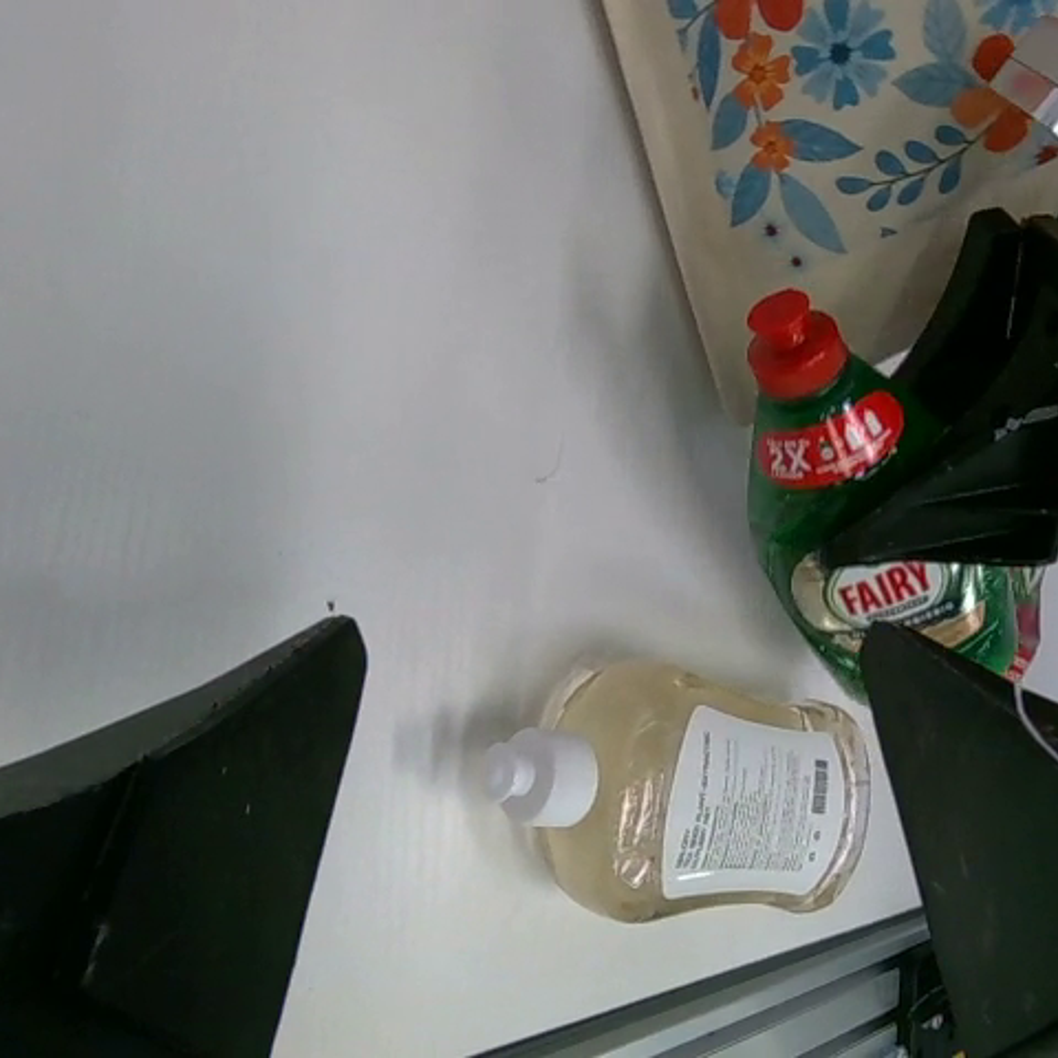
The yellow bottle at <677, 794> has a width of 8.3 cm.
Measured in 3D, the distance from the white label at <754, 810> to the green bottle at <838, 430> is 14.3 cm.
